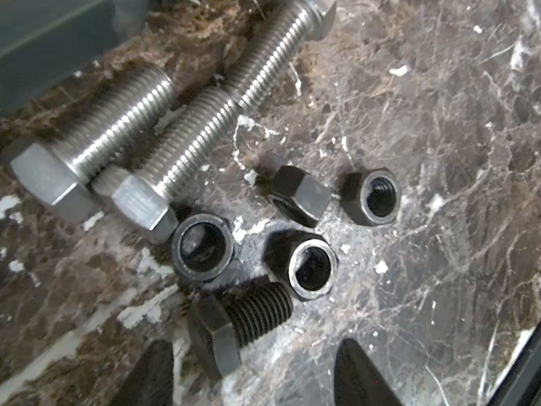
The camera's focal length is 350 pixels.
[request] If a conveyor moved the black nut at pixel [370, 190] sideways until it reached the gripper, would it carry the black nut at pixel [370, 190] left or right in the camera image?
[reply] Left
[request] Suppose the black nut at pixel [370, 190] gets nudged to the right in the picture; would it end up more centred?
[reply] No
